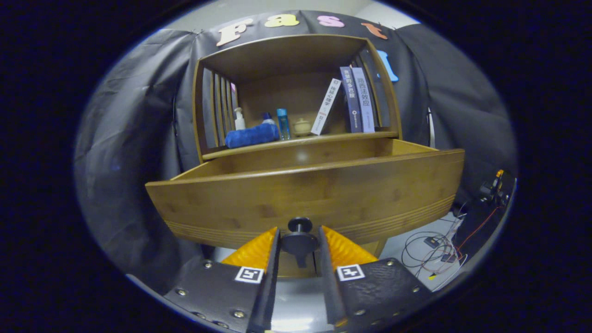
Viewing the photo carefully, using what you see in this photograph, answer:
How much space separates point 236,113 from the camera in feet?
1.87

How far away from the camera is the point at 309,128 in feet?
1.89

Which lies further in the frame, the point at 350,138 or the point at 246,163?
the point at 246,163

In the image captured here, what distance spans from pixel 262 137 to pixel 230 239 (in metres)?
0.36

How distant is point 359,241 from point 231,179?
0.19m

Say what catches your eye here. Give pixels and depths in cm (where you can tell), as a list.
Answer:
- cabinet [296,55]
- rolled blue towel [252,135]: 43.3 cm
- white pump bottle [239,119]: 56.9 cm
- white book [326,107]: 47.5 cm
- countertop [323,138]: 34.6 cm
- dark round drawer knob [299,241]: 12.4 cm

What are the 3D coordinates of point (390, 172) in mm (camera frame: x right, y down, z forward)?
(100, 0, 147)

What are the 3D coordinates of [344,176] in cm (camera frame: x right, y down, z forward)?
(4.6, 0.4, 15.0)

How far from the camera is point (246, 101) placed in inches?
24.87

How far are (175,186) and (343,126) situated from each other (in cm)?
67.5

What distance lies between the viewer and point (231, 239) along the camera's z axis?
0.18m

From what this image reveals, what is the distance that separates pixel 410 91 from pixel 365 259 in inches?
42.73

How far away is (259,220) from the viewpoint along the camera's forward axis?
0.562 feet

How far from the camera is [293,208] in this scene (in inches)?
6.45

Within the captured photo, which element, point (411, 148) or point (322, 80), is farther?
point (322, 80)

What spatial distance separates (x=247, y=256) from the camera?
89 millimetres

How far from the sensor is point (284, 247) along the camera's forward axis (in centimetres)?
12.6

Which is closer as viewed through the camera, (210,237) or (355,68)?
(210,237)
